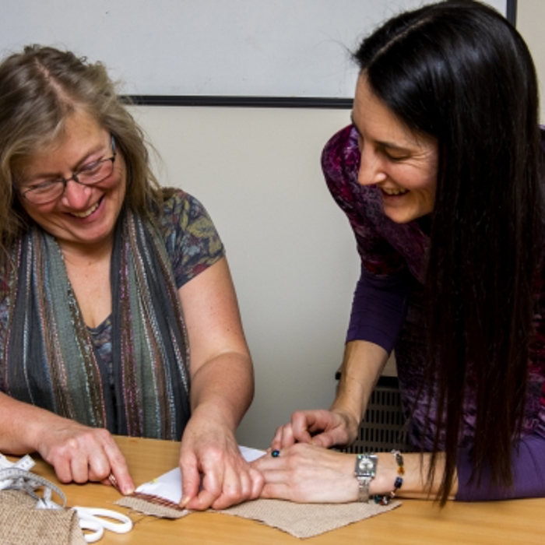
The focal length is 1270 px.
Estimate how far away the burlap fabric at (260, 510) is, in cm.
146.7
